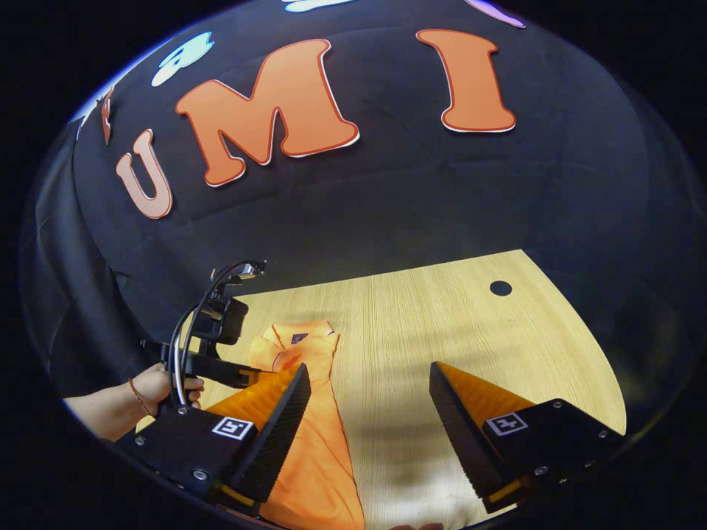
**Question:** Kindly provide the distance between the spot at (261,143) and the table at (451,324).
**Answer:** 576 millimetres

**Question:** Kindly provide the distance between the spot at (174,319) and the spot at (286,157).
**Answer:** 969 millimetres

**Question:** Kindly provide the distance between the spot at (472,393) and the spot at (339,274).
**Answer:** 571 millimetres

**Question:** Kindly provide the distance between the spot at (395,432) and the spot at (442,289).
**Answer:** 376 millimetres

